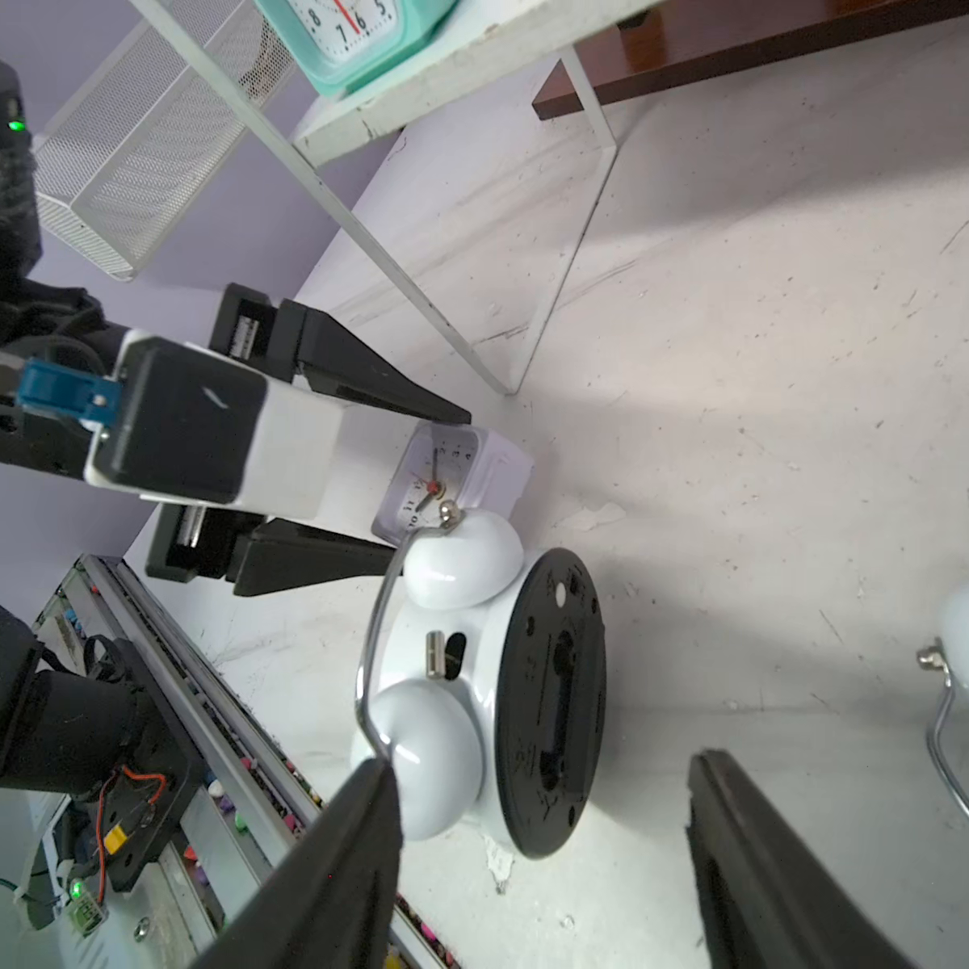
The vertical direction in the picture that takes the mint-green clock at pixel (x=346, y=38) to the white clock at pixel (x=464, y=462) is down.
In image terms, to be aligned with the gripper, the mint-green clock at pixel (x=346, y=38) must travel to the right.
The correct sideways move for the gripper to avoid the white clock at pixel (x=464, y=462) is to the right.
